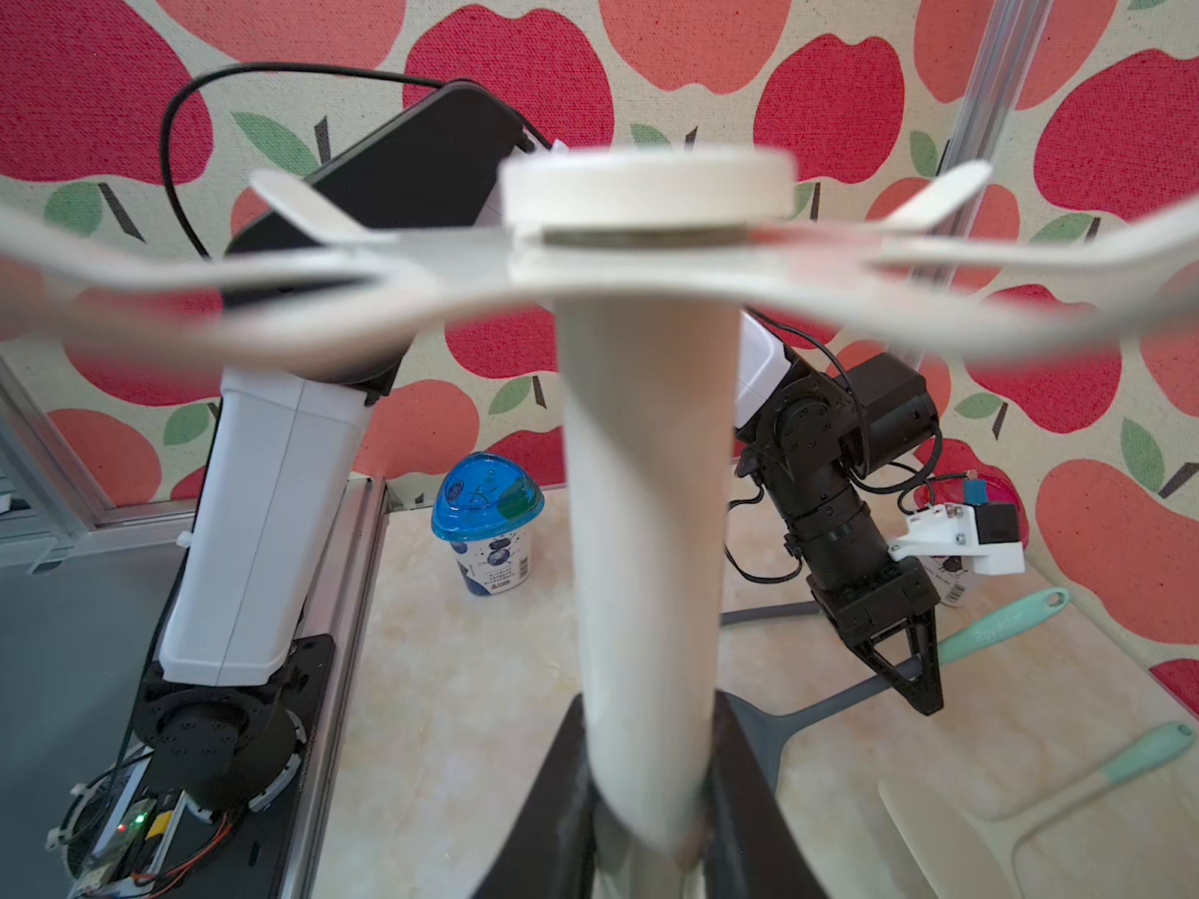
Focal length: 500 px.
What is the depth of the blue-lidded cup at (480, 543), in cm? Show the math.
Physical span ≈ 12.7 cm
Endpoints: (470, 591), (499, 456)
Apparent span = √((499 - 470)² + (591 - 456)²) = 138 px
Depth = focal length × physical span / apparent span = 500 × 12.7 / 138 = 46.0 cm
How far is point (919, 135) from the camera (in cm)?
59.2
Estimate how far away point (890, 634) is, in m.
0.345
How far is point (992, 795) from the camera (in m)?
0.385
